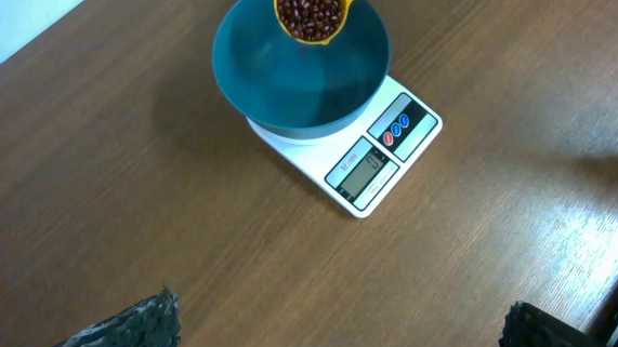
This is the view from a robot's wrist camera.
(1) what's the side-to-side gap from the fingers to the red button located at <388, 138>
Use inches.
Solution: right: 2
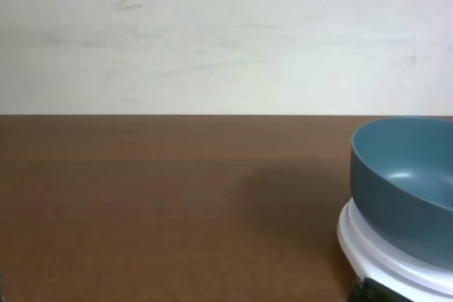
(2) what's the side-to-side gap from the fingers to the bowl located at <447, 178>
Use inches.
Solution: right: 10
